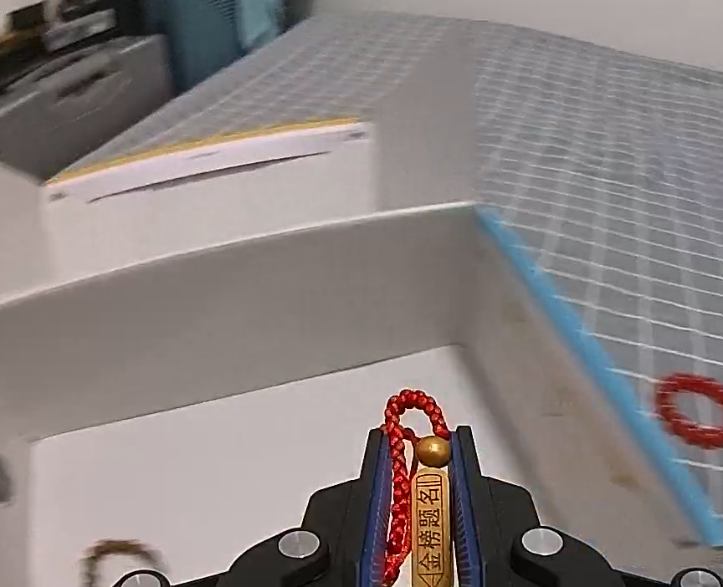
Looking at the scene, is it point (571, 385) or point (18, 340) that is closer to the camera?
point (571, 385)

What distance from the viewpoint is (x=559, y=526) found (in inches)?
10.16

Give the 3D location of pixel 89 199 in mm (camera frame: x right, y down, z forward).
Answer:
(-269, -95, 450)

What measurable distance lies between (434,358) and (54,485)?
0.929 feet

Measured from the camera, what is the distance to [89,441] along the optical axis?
1.018 feet

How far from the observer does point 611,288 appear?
16.88 inches

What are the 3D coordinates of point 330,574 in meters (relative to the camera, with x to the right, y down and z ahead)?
(-0.006, 0.043, 0.071)

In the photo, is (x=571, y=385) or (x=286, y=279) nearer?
(x=571, y=385)

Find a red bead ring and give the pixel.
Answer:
[701,409]

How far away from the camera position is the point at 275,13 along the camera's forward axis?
45.07 inches

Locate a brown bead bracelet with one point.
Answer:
[119,564]

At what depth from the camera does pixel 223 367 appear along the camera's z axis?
1.052 feet

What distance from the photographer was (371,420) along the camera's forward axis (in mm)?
323

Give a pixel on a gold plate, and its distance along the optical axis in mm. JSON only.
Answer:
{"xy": [429, 533], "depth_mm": 96}

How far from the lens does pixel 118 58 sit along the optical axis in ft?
2.644

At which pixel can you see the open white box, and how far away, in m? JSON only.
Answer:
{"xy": [221, 296], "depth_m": 0.284}

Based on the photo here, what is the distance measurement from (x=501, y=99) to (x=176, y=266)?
29.86 inches

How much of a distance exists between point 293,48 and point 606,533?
109.4 centimetres

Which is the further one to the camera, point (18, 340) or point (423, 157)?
point (423, 157)

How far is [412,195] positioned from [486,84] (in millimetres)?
598

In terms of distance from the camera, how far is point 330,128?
1.644 feet
